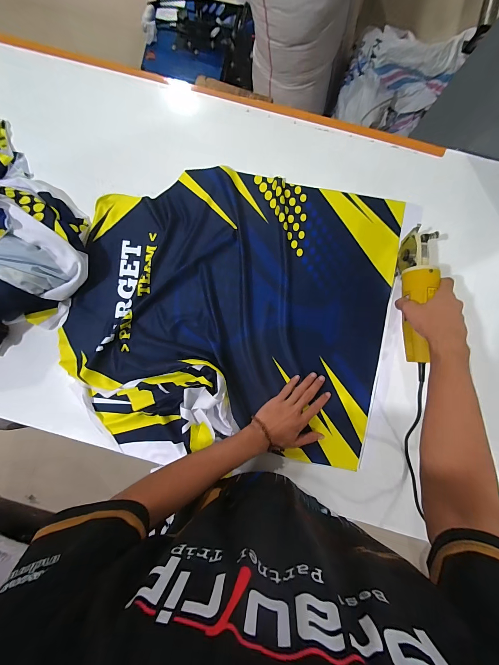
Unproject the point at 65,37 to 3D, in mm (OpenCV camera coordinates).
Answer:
(-1025, -1638, 1494)

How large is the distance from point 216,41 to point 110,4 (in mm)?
847

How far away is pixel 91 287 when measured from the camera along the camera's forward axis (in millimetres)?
567

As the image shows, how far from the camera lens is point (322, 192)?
22.42 inches

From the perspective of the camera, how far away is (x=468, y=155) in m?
0.558

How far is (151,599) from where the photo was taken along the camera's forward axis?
8.67 inches

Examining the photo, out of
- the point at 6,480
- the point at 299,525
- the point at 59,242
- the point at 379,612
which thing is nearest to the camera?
the point at 379,612

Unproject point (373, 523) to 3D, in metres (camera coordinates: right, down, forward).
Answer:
(0.258, 0.398, 0.559)

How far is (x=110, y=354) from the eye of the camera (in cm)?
56.0

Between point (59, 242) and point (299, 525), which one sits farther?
point (59, 242)

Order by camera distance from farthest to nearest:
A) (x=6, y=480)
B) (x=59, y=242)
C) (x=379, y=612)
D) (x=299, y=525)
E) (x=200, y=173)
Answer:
(x=6, y=480)
(x=200, y=173)
(x=59, y=242)
(x=299, y=525)
(x=379, y=612)

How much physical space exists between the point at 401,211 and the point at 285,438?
0.521 m

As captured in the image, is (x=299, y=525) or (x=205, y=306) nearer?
(x=299, y=525)

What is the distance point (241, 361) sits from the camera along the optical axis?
56.3 cm

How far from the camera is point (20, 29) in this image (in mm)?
1406

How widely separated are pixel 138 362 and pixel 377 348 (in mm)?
503

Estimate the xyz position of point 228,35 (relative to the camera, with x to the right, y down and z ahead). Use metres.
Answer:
(-0.091, -1.267, 1.147)

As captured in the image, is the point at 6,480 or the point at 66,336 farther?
the point at 6,480

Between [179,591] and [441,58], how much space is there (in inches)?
60.79

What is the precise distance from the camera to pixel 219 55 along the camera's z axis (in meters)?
1.203

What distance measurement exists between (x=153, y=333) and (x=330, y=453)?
449 mm

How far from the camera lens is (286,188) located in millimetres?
570

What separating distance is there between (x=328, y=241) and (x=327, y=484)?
51.5cm
